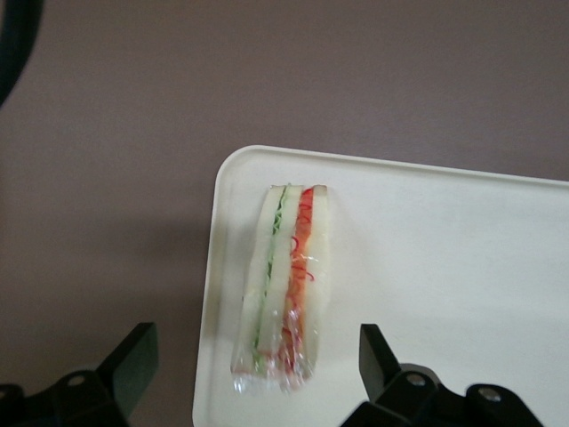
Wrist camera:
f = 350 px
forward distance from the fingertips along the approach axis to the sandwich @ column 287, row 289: 6 centimetres
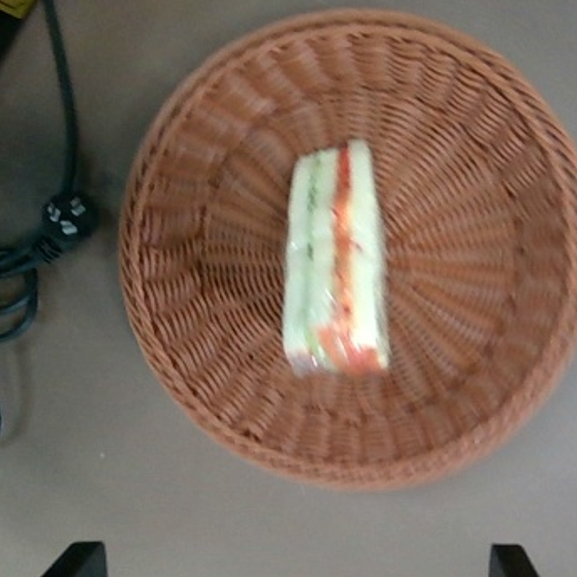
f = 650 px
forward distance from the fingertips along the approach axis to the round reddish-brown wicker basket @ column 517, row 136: 25 centimetres
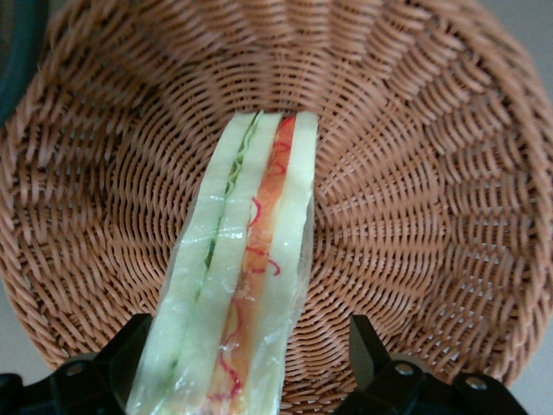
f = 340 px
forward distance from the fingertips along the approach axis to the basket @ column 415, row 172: 4 centimetres
